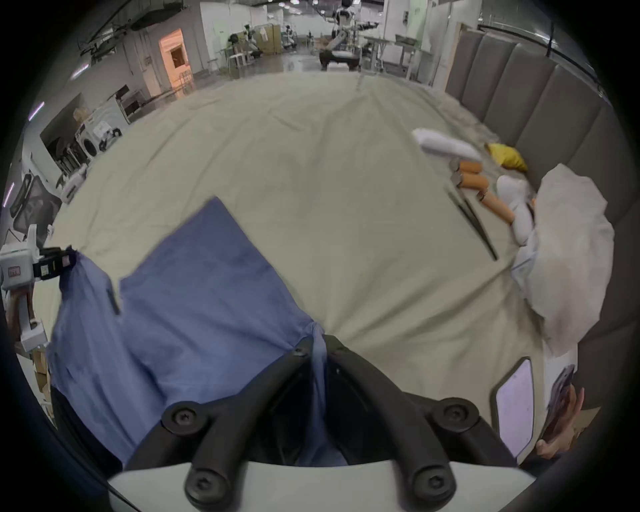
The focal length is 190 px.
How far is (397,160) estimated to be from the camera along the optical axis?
0.747ft

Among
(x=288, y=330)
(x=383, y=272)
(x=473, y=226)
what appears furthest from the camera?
(x=473, y=226)

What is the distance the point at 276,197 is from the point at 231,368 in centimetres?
17.2

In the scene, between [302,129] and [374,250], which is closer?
[374,250]

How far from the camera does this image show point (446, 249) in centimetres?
17.2

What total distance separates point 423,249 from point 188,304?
0.752ft

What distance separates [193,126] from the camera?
305mm

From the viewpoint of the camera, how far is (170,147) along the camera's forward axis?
0.894ft

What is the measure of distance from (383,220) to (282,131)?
219 millimetres

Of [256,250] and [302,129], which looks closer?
[256,250]

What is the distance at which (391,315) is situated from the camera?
0.146m

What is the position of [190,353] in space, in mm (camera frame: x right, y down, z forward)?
(-111, 83, 124)

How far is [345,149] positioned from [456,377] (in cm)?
29.7

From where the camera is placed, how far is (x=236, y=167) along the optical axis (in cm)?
22.2

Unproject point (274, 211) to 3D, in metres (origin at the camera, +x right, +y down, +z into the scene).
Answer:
(-0.047, -0.047, 0.190)

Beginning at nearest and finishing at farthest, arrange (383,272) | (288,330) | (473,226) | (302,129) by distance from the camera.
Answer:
(288,330) < (383,272) < (473,226) < (302,129)

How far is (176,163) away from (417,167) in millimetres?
388

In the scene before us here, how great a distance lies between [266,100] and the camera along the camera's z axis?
0.336 m

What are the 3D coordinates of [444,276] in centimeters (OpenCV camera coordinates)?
(12.2, 2.0, 16.0)

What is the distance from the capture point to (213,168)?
0.738 feet

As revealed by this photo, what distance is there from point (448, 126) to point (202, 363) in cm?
56.8

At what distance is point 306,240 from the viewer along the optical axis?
0.575 ft

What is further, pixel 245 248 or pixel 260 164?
pixel 260 164
